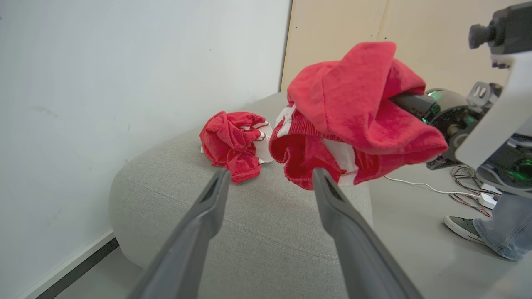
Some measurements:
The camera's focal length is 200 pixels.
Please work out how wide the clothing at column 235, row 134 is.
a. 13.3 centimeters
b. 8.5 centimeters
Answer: a
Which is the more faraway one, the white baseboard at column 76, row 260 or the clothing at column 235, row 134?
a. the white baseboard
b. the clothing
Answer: a
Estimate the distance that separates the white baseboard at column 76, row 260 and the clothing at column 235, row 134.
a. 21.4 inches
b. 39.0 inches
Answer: a
